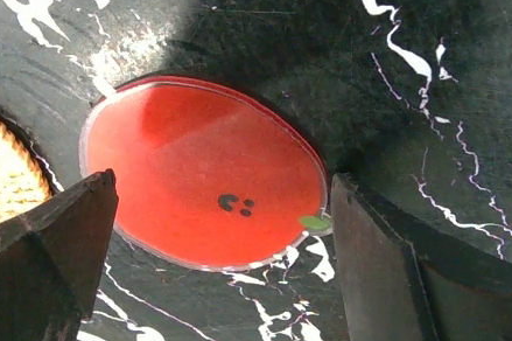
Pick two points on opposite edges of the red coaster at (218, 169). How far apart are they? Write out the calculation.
True span ≈ 7.8 cm
Edges: (86, 121), (306, 224)
Span in pixels = √((306 − 86)² + (224 − 121)²) = 243 px
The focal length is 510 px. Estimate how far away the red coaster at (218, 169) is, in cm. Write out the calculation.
Depth = focal length × true span ÷ span in pixels = 510 × 7.8 ÷ 243 = 16.4 cm
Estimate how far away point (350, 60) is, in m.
0.12
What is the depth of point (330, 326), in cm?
20.5
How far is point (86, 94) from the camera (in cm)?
15.2
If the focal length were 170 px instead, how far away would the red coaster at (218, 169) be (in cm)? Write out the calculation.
Depth = focal length × true span ÷ span in pixels = 170 × 7.8 ÷ 243 = 5.5 cm
